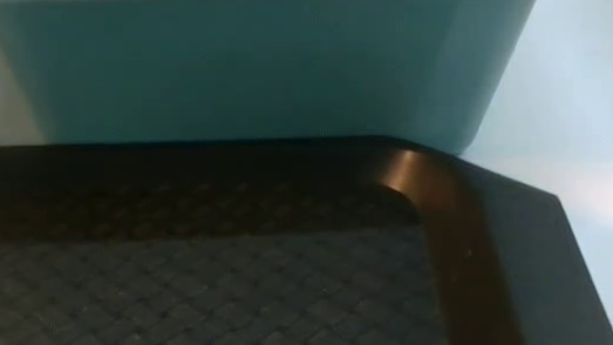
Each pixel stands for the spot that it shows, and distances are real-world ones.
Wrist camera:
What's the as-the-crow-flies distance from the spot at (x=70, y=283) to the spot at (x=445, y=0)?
Somewhere around 15.4 cm.

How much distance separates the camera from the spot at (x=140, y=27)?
About 36.0 cm.

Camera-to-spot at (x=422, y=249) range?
Approximately 36.3 cm.

